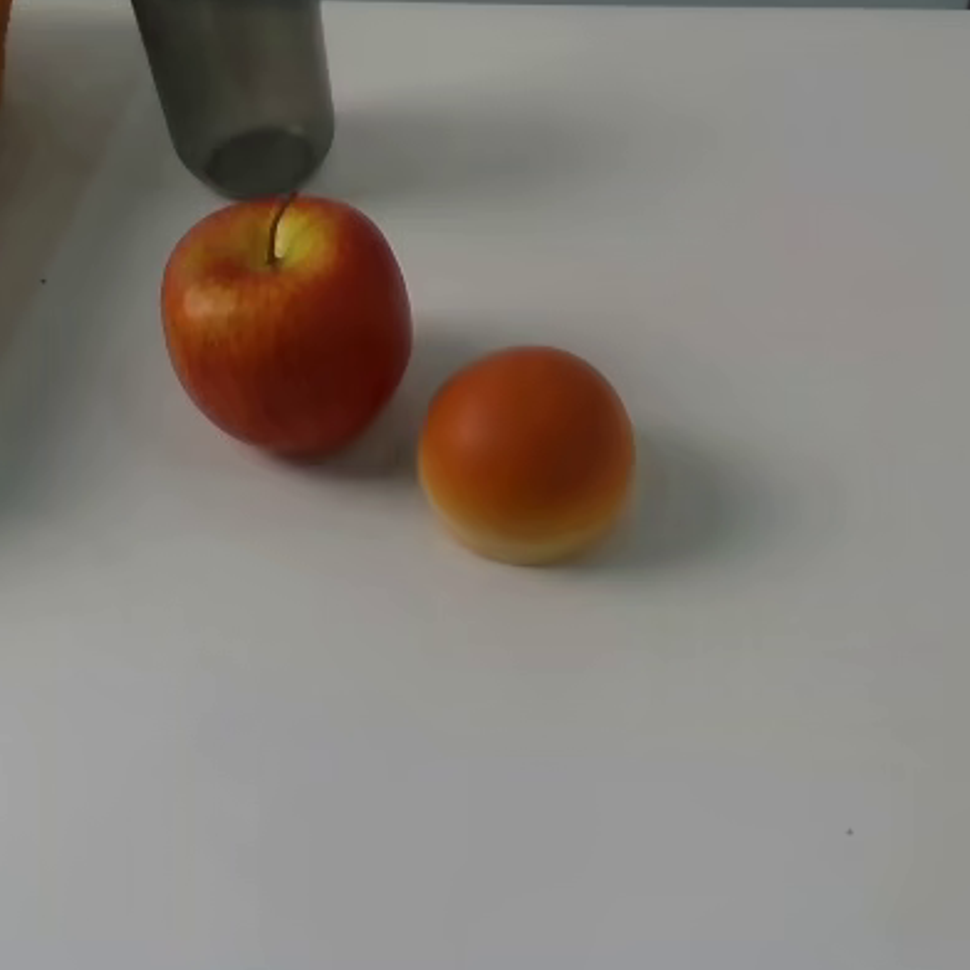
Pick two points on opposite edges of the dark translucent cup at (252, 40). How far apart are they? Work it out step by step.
True span ≈ 6.4 cm
Opposite edges: (147, 54), (324, 32)
Apparent span = √((324 − 147)² + (54 − 32)²) = 178 px
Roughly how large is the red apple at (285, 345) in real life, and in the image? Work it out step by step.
True span ≈ 8.0 cm
Opposite edges: (285, 201), (285, 454)
Apparent span = 454 − 201 = 253 px
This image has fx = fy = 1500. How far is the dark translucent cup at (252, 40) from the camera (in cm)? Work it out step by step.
Depth = focal length × true span / apparent span = 1500 × 6.4 / 178 = 53.9 cm
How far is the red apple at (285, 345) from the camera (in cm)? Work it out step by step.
Depth = focal length × true span / apparent span = 1500 × 8.0 / 253 = 47.4 cm
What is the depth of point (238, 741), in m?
0.427
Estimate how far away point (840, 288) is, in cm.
53.7
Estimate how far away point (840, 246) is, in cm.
55.1
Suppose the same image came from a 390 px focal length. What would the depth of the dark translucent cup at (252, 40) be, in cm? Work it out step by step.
Depth = focal length × true span / apparent span = 390 × 6.4 / 178 = 14.0 cm
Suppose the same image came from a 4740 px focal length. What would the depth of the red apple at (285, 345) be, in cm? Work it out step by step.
Depth = focal length × true span / apparent span = 4740 × 8.0 / 253 = 149.9 cm
